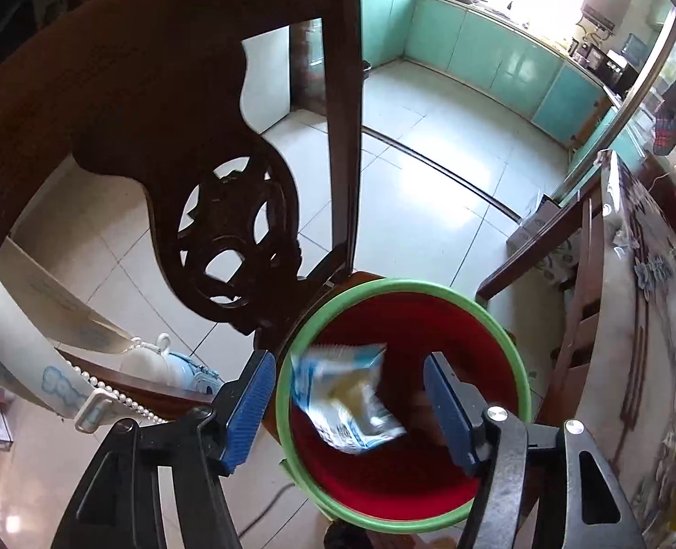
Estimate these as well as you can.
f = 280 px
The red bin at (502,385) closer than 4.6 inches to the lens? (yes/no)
no

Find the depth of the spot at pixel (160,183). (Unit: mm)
152 millimeters.

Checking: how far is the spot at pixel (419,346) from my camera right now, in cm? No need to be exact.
35 centimeters.

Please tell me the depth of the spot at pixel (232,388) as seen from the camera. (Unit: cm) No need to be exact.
The camera is 9 centimeters from the spot at pixel (232,388).

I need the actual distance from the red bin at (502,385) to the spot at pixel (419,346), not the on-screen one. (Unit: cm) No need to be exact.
It's about 12 centimeters.

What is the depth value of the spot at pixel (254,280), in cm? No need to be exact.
Close to 29 centimeters.

